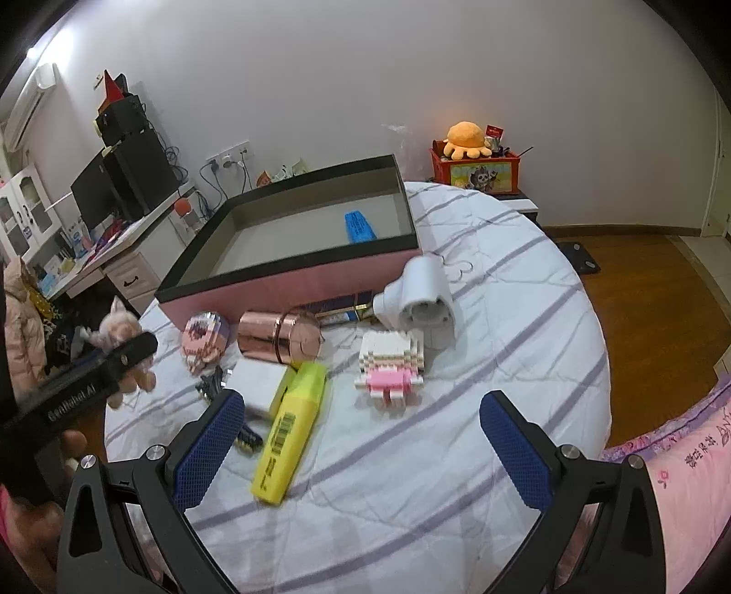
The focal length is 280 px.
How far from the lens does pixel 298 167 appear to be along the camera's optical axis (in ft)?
3.490

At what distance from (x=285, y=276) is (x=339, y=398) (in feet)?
0.359

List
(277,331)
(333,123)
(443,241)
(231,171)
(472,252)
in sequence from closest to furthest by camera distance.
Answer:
(277,331), (472,252), (443,241), (333,123), (231,171)

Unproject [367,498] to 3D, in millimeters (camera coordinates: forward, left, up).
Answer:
(135, -4, -105)

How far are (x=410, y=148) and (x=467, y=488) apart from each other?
1162mm

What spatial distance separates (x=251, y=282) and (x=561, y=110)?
1.471m

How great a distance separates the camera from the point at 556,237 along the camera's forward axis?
128.1cm

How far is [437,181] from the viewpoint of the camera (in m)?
1.077

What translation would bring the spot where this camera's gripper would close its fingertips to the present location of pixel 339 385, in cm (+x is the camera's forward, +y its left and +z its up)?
(6.7, 1.6, -1.5)

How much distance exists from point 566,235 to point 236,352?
5.657 feet

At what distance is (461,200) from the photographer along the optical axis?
33.1 cm

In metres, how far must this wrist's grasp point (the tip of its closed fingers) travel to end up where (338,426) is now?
0.060

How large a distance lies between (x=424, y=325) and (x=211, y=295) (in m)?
0.198

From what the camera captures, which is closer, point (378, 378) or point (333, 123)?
point (378, 378)

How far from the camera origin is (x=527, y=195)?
1.141m

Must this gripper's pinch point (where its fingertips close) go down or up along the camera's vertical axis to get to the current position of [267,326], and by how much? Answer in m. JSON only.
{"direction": "up", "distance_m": 0.027}

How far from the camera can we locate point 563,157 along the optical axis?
0.955 metres

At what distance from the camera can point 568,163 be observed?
0.972 metres

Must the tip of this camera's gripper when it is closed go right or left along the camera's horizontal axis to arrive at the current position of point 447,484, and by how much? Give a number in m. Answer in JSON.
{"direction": "right", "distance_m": 0.047}

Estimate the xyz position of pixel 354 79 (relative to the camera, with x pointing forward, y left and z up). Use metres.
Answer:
(0.831, 0.025, 0.928)

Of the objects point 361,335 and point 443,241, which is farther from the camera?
point 443,241

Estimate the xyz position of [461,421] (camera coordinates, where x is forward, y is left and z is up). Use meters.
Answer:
(0.155, -0.061, -0.066)

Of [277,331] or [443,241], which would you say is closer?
[277,331]

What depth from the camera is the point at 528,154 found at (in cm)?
98.6

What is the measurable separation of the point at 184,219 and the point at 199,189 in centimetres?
29.5

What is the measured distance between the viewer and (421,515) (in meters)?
0.122

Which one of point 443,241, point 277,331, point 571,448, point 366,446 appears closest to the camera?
point 571,448
